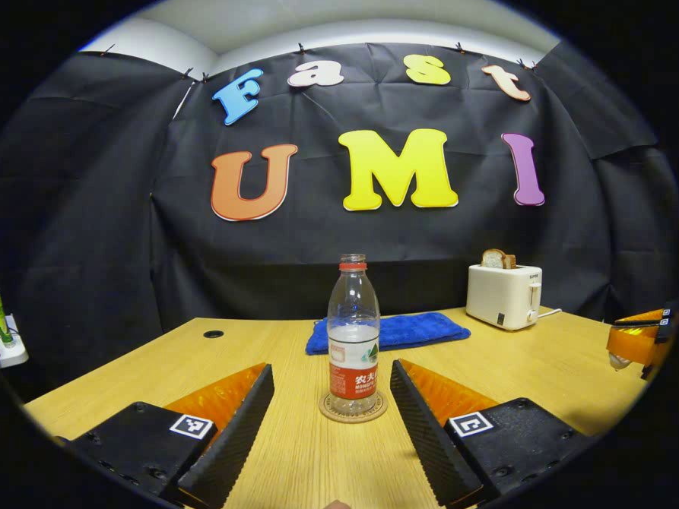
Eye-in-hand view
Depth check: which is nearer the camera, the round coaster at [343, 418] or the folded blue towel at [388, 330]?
the round coaster
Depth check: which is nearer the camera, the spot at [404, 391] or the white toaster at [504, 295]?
the spot at [404, 391]
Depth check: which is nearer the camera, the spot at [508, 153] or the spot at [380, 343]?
the spot at [380, 343]
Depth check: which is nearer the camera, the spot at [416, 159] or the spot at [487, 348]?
the spot at [487, 348]
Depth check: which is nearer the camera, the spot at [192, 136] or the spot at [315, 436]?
the spot at [315, 436]
